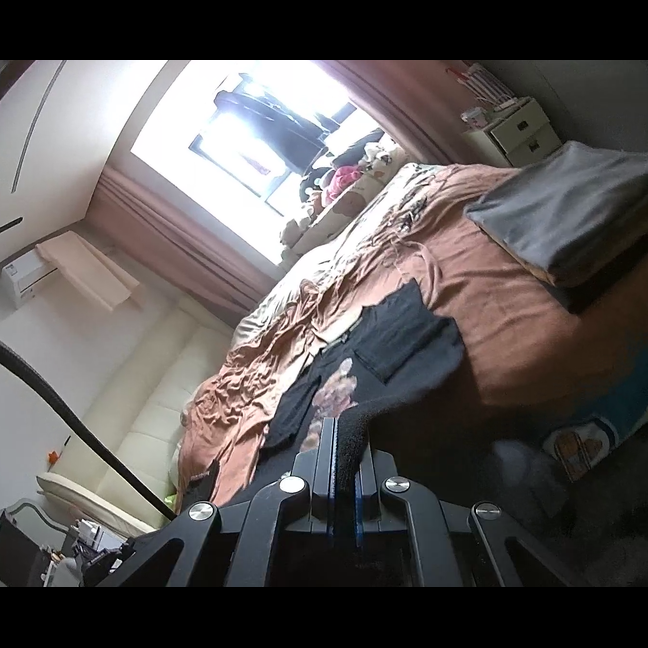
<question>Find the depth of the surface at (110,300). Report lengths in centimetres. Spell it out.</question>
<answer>one hundred sixty-eight centimetres</answer>
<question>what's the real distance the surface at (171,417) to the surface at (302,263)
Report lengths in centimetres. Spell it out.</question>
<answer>one hundred fifteen centimetres</answer>
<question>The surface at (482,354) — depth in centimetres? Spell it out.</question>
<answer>thirty-two centimetres</answer>
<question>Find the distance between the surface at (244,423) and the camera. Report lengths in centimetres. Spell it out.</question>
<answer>ninety-seven centimetres</answer>
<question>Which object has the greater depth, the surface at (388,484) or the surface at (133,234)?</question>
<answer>the surface at (133,234)</answer>
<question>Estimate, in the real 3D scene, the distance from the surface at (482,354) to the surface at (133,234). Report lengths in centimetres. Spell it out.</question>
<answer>two hundred forty-seven centimetres</answer>
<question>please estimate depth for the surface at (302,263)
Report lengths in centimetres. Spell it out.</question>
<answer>one hundred sixty-seven centimetres</answer>
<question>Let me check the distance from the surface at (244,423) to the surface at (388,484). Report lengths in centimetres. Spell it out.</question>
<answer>ninety-eight centimetres</answer>
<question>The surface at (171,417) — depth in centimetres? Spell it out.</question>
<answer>one hundred fifty-four centimetres</answer>
